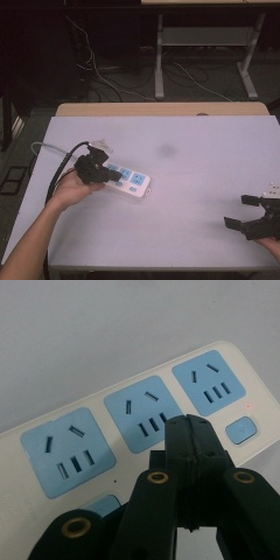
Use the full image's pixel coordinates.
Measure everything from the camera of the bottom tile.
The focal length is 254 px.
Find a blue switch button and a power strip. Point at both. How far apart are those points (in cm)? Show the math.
Blue switch button: pixel (240, 431), depth: about 14.0 cm
Power strip: pixel (90, 449), depth: about 12.0 cm
Difference in the image plane: about 7.8 cm
Depth difference = 14.0 - 12.0 = 2.0 cm
Total distance = sqrt(difference in the image plane^2 + depth difference^2) = sqrt(7.8^2 + 2.0^2) = 8.1 cm
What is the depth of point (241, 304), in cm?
21.6
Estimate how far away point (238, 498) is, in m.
0.062
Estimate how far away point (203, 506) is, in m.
0.079
